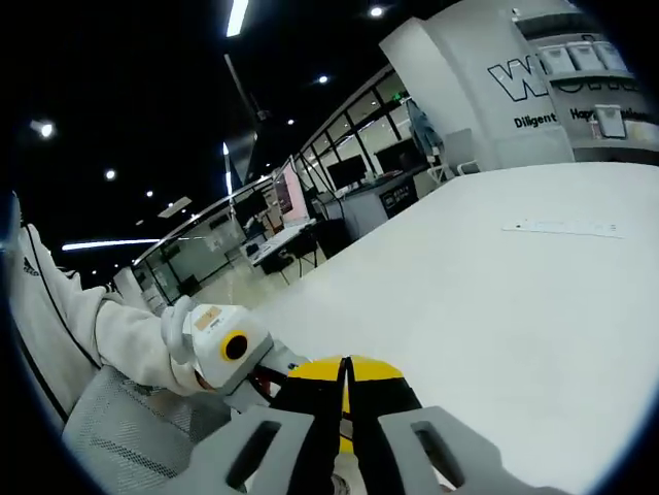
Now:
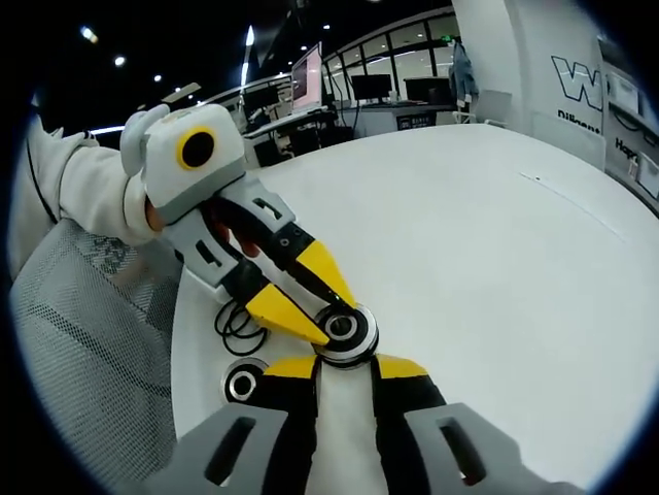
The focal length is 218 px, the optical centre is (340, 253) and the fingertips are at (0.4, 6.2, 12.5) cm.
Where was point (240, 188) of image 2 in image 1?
[273, 357]
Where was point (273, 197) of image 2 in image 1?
[301, 359]
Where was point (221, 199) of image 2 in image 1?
[262, 367]
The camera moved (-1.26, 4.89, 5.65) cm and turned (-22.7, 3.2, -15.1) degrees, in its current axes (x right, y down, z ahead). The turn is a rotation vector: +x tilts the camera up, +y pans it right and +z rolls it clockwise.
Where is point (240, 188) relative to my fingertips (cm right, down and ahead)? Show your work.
In image 1: (273, 357)
Lens distortion: too large to triangulate
Depth: about 14.4 cm
Right of the camera: about -7.4 cm
Down from the camera: about -4.8 cm
Offset = (right, down, depth) - fingertips = (-7.4, -4.8, 14.4) - (0.4, 6.2, 12.5) = (-7.8, -11.0, 1.9) cm
If I closed now, would that point be between the fingertips? no
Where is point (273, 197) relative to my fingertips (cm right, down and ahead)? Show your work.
In image 1: (301, 359)
Lens distortion: too large to triangulate
Depth: about 15.1 cm
Right of the camera: about -4.9 cm
Down from the camera: about -4.1 cm
Offset = (right, down, depth) - fingertips = (-4.9, -4.1, 15.1) - (0.4, 6.2, 12.5) = (-5.3, -10.3, 2.6) cm
If I closed now, would that point be between the fingertips? no
